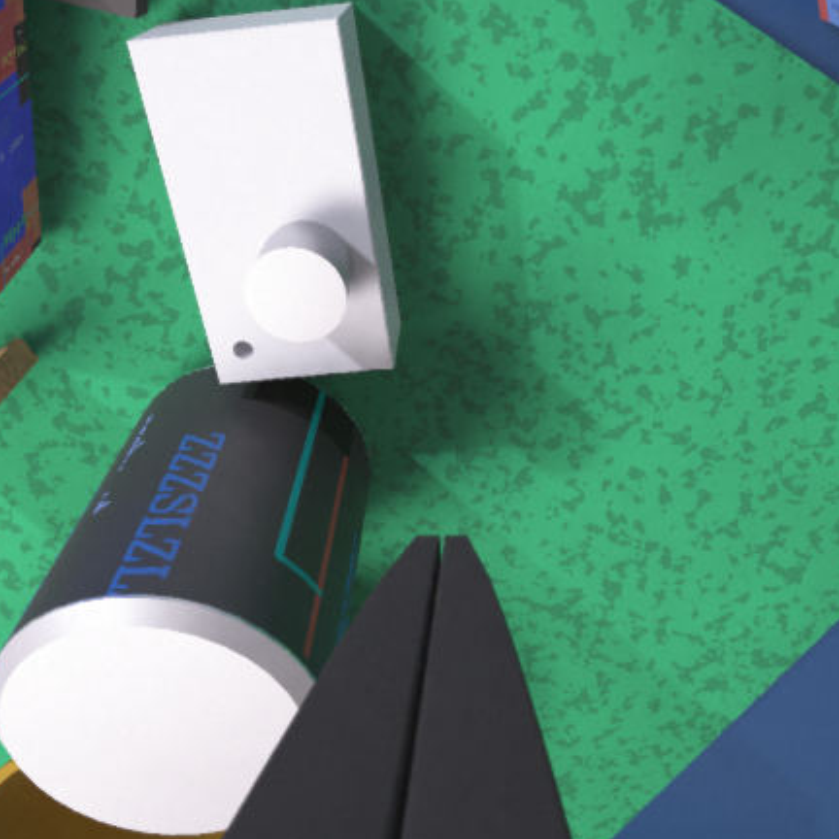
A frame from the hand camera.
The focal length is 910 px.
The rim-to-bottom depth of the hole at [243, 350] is 5 millimeters.
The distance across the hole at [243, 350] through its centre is 5 millimeters.
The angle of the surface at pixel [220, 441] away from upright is 0 deg.
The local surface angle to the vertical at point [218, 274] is 90 deg.
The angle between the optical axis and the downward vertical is 31 deg.
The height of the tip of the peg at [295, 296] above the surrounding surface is 19 millimeters.
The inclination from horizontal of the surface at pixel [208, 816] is 0 deg.
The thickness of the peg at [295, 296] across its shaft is 24 millimeters.
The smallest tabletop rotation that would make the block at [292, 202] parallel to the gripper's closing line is 85 deg.
